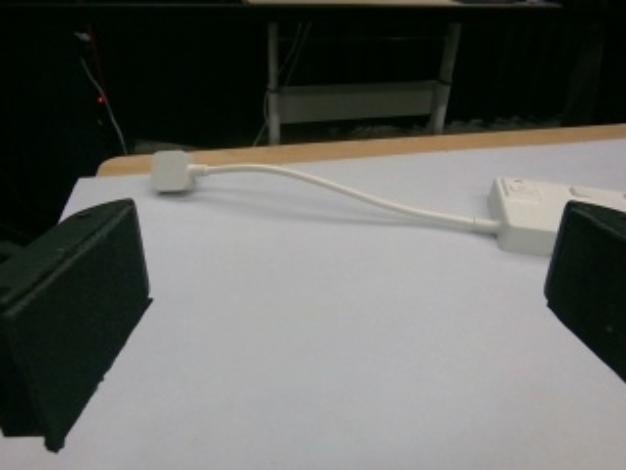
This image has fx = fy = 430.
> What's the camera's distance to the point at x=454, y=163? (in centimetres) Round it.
Around 49 cm.
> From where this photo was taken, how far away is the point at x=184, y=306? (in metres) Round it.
0.28 m, roughly.
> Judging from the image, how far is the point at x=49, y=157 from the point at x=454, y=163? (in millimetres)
~1258 mm
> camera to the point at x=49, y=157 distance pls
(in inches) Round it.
Depth: 51 in.
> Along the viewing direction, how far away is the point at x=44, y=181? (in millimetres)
Maybe 1297 mm.
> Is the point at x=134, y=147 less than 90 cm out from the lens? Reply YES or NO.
NO
